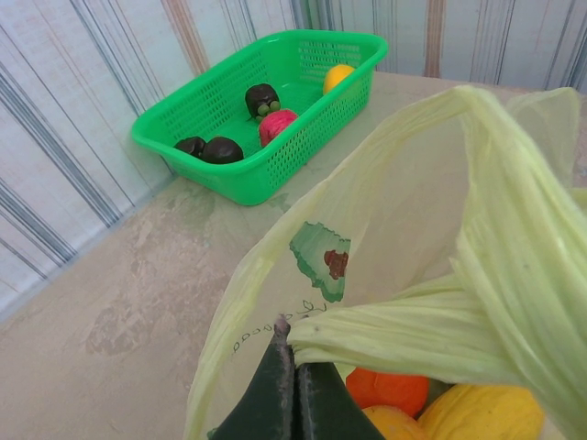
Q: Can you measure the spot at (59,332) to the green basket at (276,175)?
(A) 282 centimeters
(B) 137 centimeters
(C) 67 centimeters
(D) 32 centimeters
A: D
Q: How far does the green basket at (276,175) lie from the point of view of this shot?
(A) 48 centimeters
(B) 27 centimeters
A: A
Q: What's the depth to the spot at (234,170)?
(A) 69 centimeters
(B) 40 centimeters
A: B
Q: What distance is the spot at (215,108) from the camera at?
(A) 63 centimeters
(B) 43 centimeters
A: A
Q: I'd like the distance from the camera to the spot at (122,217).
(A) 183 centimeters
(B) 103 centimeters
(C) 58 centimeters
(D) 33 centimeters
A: C
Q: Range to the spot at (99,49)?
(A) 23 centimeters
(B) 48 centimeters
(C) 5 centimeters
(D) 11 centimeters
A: B
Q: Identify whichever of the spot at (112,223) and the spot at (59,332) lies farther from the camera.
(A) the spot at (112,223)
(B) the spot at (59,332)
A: A
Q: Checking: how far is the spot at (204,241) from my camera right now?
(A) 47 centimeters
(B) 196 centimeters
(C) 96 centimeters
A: A
